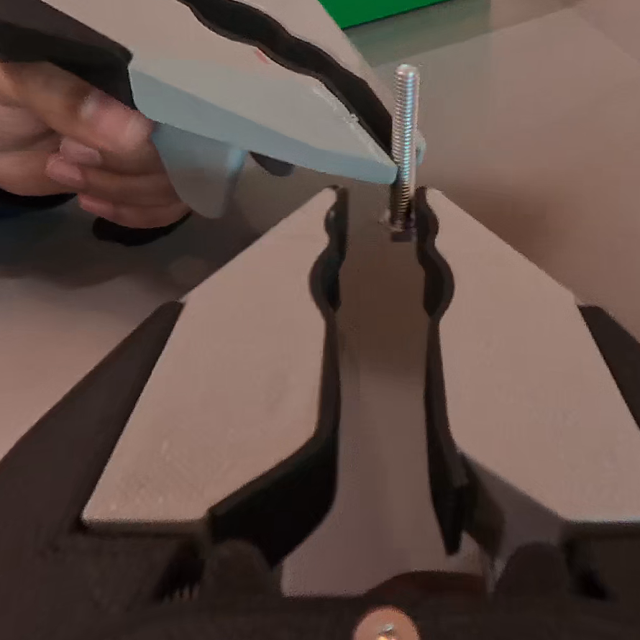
**What's the camera-distance offset of the spot at pixel (134, 318) beyond the spot at pixel (416, 155)?
(a) 111 millimeters
(b) 76 millimeters**
a

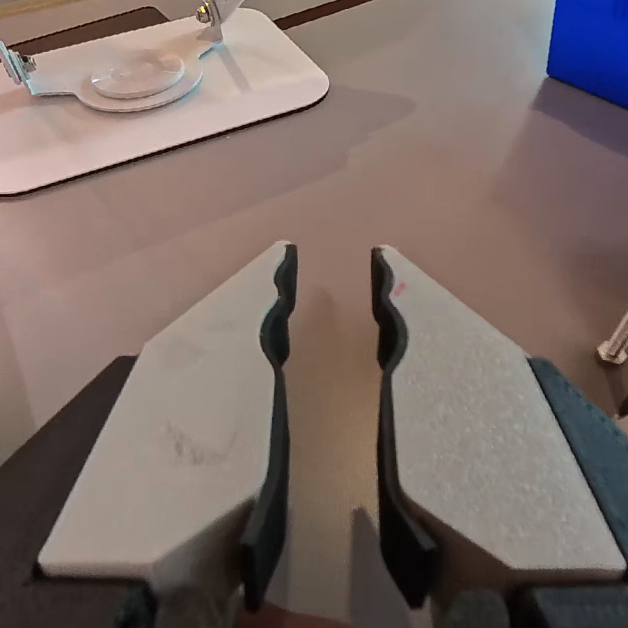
**What's the camera-distance offset of the spot at pixel (452, 92) beyond the spot at pixel (51, 571)?
(a) 64 millimeters
(b) 30 millimeters
(c) 292 millimeters
(d) 137 millimeters**
c

